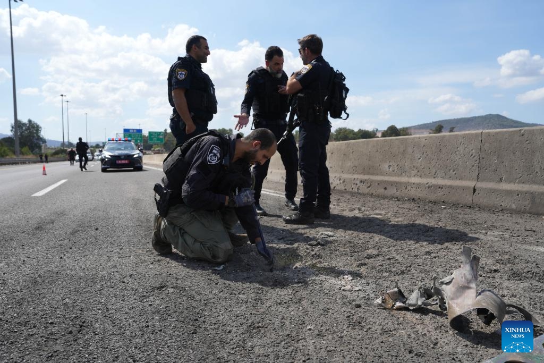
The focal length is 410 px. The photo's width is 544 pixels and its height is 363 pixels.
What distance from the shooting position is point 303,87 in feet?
14.1

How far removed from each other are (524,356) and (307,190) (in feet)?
9.67

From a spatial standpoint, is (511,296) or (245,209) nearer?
(511,296)

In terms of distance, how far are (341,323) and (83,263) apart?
1.95m

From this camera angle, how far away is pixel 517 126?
482cm

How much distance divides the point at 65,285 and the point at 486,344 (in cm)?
228

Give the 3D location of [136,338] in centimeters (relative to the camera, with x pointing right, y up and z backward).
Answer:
(-60, -70, -181)

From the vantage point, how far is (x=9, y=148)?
54.7m

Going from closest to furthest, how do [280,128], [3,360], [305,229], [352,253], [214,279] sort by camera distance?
[3,360], [214,279], [352,253], [305,229], [280,128]

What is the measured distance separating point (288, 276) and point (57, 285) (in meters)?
1.42

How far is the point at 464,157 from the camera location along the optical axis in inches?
206

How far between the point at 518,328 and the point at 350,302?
799mm

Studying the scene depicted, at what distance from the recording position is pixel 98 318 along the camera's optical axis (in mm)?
2018

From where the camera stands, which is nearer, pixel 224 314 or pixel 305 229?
pixel 224 314

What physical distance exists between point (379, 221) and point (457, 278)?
2.39 metres

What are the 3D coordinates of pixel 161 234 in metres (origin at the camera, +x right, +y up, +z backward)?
(-0.88, -0.42, -3.23)

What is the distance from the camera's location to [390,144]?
6.54 metres

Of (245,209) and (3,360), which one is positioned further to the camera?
(245,209)

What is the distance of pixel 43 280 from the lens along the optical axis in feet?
8.36

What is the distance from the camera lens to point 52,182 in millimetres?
10758

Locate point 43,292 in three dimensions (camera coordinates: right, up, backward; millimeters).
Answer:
(-1316, -636, -2350)

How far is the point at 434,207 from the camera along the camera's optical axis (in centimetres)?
518

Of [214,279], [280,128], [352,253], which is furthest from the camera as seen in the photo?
[280,128]
